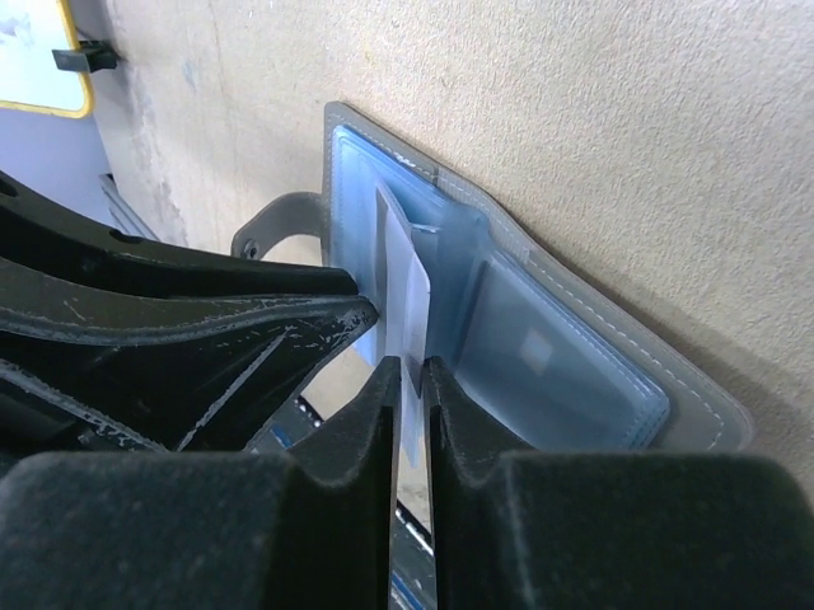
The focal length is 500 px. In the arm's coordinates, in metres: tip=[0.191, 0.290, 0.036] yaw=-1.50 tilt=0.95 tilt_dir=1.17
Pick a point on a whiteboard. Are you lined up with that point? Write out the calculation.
Whiteboard: pixel (34, 26)
Going straight down, the gripper lands at: (461, 341)
Offset right in the picture: about -0.395 m
Offset up in the picture: about 0.093 m
Picture right, in the arm's axes = (cos(yaw), sin(yaw)) = (cos(-1.50), sin(-1.50)) = (0.071, -0.997)
Picture up, in the arm's axes = (-sin(yaw), cos(yaw)) = (0.997, 0.071)
Move = offset right * picture right + offset up * picture up = -0.395 * (0.071, -0.997) + 0.093 * (0.997, 0.071) = (0.065, 0.400) m
Target = tip + move = (0.191, 0.290) + (0.065, 0.400) = (0.256, 0.690) m
Length of the move = sqrt(0.065^2 + 0.400^2) = 0.405 m
Lined up (within 0.02 m)? 0.405 >= 0.02, so no
